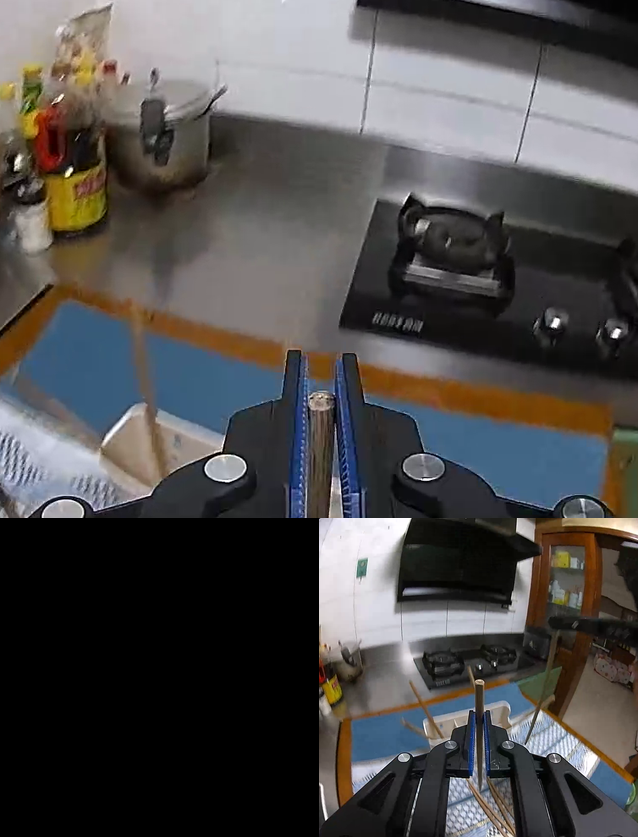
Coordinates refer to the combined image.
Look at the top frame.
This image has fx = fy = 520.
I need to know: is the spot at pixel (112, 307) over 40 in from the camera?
no
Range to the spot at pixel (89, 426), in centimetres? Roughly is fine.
Its depth is about 49 cm.
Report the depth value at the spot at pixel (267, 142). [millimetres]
That's 1089 mm.
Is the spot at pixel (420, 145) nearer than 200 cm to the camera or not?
yes
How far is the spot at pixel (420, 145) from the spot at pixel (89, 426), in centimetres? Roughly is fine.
Roughly 81 cm.
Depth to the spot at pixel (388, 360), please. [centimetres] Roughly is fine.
It's 67 cm away.
